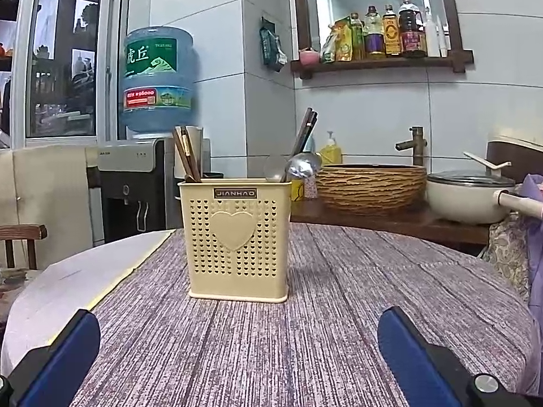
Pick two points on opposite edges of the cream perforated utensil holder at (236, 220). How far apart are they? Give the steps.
Actual size ≈ 13.2 cm
Opposite edges: (185, 240), (287, 240)
Size in pixels = 287 - 185 = 102 px
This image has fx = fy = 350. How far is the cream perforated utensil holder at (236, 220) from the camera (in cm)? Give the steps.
Distance = focal length × actual size / size in pixels = 350 × 13.2 / 102 = 45.3 cm
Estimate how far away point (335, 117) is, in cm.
140.0
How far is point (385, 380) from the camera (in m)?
0.258
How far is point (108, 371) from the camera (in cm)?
28.3
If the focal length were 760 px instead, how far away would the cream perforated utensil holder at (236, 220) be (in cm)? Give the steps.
Distance = focal length × actual size / size in pixels = 760 × 13.2 / 102 = 98.4 cm
